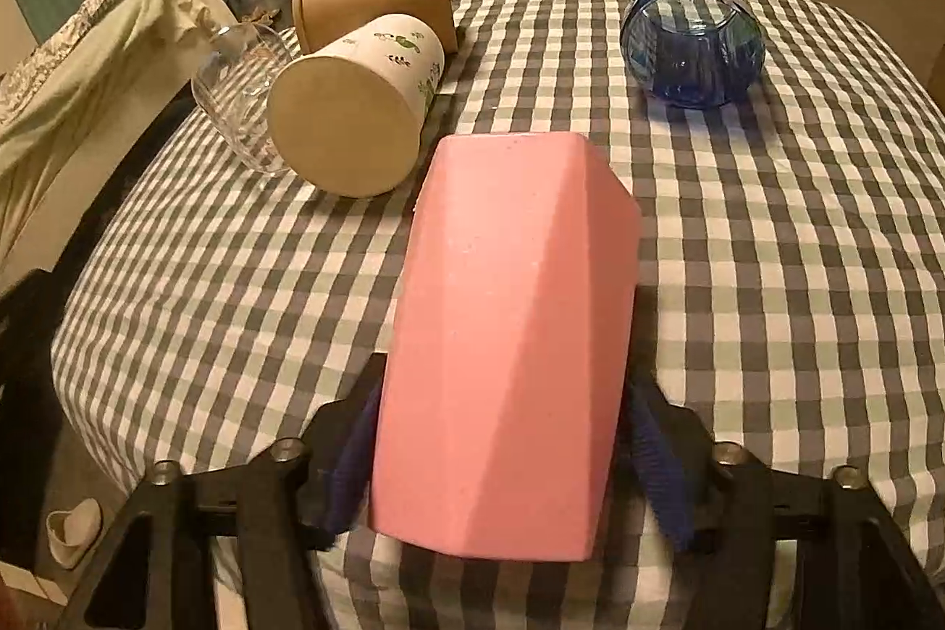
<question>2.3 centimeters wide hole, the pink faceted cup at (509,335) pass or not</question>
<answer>no</answer>
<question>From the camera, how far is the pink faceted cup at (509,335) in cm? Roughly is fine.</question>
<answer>8</answer>
